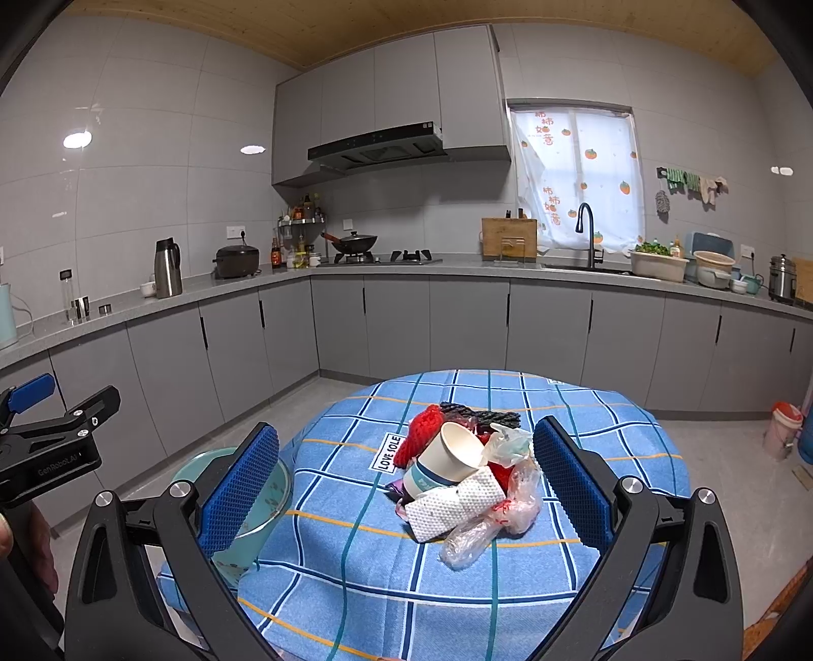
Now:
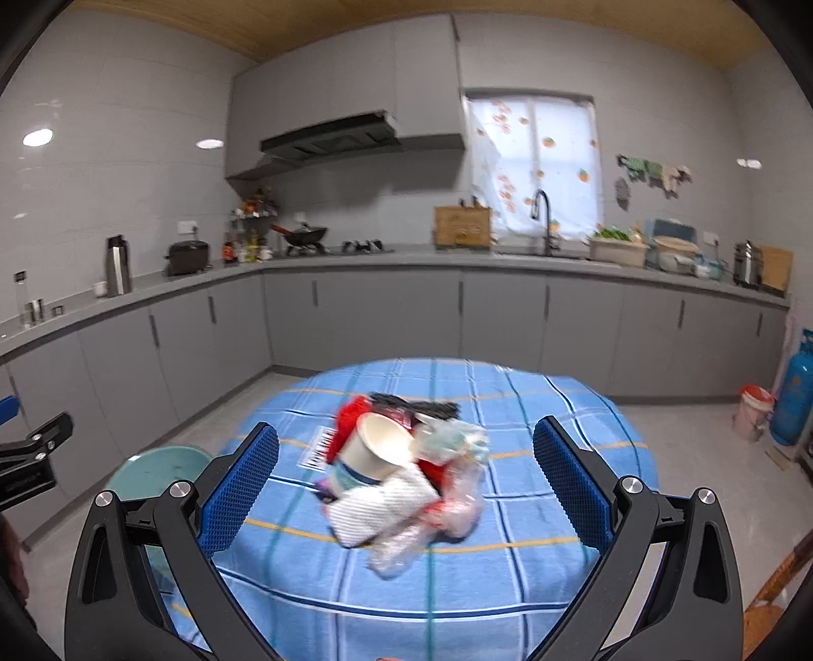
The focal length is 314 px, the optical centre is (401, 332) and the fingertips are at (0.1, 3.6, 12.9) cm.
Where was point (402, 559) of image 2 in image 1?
[471, 552]
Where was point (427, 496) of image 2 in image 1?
[496, 495]
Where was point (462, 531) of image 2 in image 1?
[523, 528]
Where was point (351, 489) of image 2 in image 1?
[429, 490]
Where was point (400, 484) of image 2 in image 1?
[473, 485]
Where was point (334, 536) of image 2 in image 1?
[408, 533]
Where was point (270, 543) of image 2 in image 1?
[347, 540]
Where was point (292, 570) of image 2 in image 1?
[368, 564]
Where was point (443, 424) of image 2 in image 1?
[513, 432]
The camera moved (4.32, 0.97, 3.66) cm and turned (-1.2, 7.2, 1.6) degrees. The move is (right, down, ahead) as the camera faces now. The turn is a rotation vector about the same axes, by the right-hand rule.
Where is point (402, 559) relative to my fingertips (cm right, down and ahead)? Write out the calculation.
Same point in image 1: (471, 552)
Lens distortion: too large to triangulate
Depth by eye ≈ 22.8 cm
Right of the camera ≈ 0.1 cm
Down from the camera ≈ 20.3 cm
Offset = (right, down, depth) - fingertips = (0.1, 20.3, 22.8) - (0.1, 3.6, 12.9) = (0.0, 16.7, 9.9) cm
If I closed now, would that point be between the fingertips? no
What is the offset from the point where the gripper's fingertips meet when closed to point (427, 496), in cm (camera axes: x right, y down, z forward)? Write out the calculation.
Same point in image 1: (496, 495)
Lens distortion: too large to triangulate
Depth by eye ≈ 25.8 cm
Right of the camera ≈ 2.3 cm
Down from the camera ≈ 14.9 cm
Offset = (right, down, depth) - fingertips = (2.3, 14.9, 25.8) - (0.1, 3.6, 12.9) = (2.2, 11.3, 12.9) cm
If I closed now, would that point be between the fingertips? no
